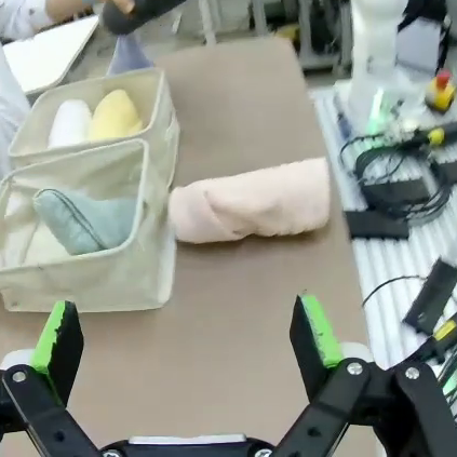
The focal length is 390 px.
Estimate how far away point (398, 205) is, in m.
0.707
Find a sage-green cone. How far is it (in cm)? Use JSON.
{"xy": [85, 218], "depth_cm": 48.2}
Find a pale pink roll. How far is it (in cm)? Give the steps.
Position in the image: (254, 200)
Endpoints: (171, 223), (329, 191)
Size in the image = sqrt((329 - 171)^2 + (223 - 191)^2) = 161 px
Real size: about 23.8 cm
Distance = focal length * real size / size in the image = 390 * 23.8 / 161 = 57.7 cm
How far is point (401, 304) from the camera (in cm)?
59.3
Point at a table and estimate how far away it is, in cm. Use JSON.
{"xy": [264, 306], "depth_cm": 50.8}
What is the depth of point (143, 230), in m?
0.506
